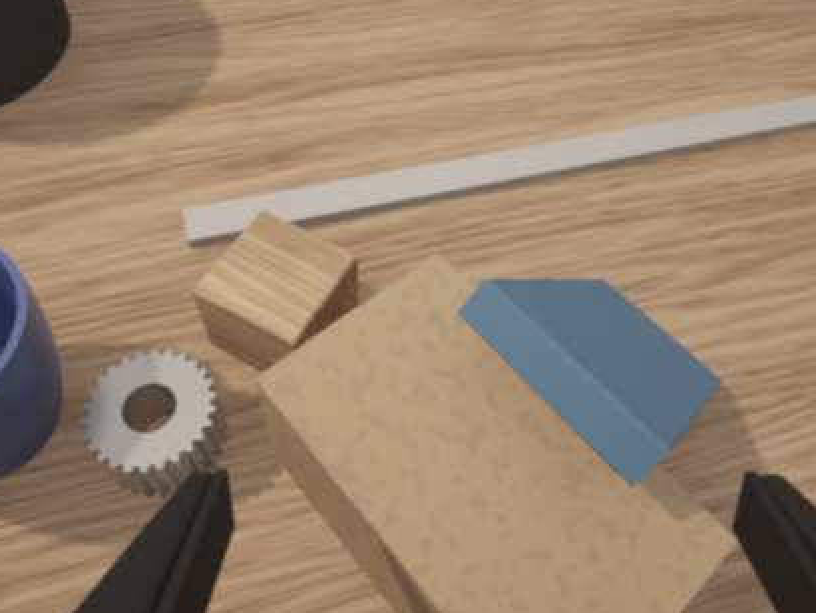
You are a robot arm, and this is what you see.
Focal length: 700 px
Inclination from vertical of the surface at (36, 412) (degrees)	10
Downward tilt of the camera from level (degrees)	59
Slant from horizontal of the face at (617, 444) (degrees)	46
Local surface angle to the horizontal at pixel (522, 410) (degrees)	0
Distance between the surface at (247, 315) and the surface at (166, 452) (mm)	41
